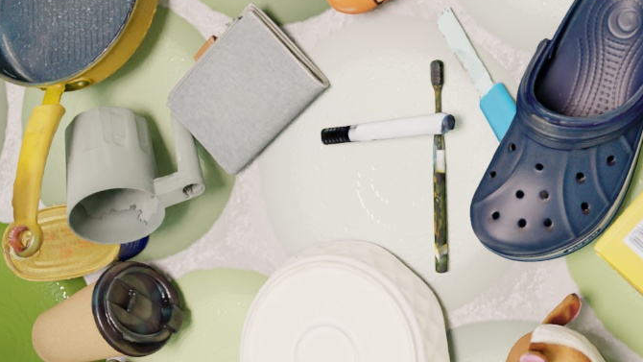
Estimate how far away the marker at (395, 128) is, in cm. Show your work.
Edges: (320, 134), (455, 122)
Actual size across the view ≈ 11.7 cm
Size in the image = sqrt((455 - 320)^2 + (134 - 122)^2) = 136 px
Focal length ≈ 880 px
Distance = focal length * actual size / size in the image = 880 * 11.7 / 136 = 75.7 cm
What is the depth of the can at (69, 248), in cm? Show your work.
Edges: (12, 272), (121, 245)
Actual size across the view ≈ 11.3 cm
Size in the image = sqrt((121 - 12)^2 + (272 - 245)^2) = 112 px
Distance = focal length * actual size / size in the image = 880 * 11.3 / 112 = 88.8 cm
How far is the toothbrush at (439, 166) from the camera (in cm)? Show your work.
Edges: (435, 60), (442, 273)
Actual size across the view ≈ 18.4 cm
Size in the image = sqrt((442 - 435)^2 + (273 - 60)^2) = 213 px
Distance = focal length * actual size / size in the image = 880 * 18.4 / 213 = 76.0 cm
